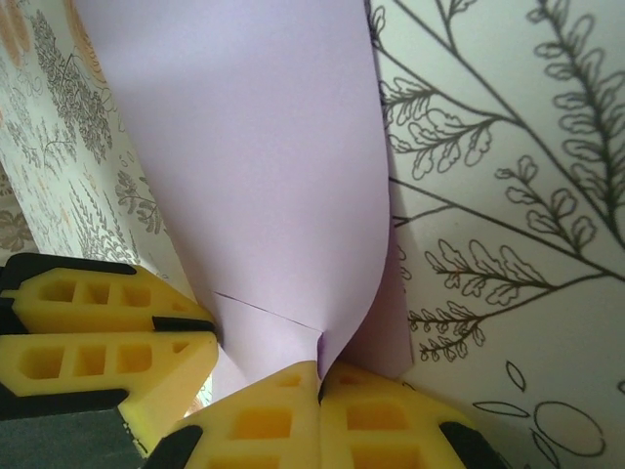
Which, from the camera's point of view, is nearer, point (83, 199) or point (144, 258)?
point (144, 258)

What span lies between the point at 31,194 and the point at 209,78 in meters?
0.425

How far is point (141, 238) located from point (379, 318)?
0.135 metres

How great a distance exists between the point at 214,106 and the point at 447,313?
69mm

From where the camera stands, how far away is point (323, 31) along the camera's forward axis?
6.1 cm

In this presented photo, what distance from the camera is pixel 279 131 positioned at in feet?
0.253

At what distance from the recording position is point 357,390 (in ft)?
0.242

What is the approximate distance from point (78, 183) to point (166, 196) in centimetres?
12.8

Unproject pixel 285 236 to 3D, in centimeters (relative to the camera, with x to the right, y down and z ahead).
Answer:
(-0.7, 0.1, 8.9)

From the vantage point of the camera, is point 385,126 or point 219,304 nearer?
point 385,126

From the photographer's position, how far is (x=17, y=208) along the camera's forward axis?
59.2 cm

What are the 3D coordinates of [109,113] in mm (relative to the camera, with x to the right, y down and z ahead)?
(-80, -47, 147)

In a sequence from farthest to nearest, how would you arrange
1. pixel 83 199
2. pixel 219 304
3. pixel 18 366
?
pixel 83 199
pixel 219 304
pixel 18 366

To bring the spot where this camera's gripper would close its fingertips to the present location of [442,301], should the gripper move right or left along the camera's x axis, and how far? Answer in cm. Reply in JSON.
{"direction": "right", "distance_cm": 2.0}

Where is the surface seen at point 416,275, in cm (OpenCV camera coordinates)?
(1.8, 0.7, 6.6)

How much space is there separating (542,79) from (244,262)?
83 mm

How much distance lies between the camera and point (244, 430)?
69 mm

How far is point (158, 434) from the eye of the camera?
11.7 centimetres

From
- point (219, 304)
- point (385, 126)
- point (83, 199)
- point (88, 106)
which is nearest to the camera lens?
point (385, 126)

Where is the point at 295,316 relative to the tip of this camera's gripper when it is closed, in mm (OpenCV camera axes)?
(-6, -15, 4)

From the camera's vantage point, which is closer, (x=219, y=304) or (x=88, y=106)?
(x=219, y=304)

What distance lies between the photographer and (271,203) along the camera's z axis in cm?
8.8

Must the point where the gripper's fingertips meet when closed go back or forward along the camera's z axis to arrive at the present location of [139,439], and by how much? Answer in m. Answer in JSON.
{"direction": "forward", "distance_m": 0.019}

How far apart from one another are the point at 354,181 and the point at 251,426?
49mm

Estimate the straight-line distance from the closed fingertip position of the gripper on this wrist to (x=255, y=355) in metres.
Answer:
0.037

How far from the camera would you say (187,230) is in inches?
5.11

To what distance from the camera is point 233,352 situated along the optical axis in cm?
13.7
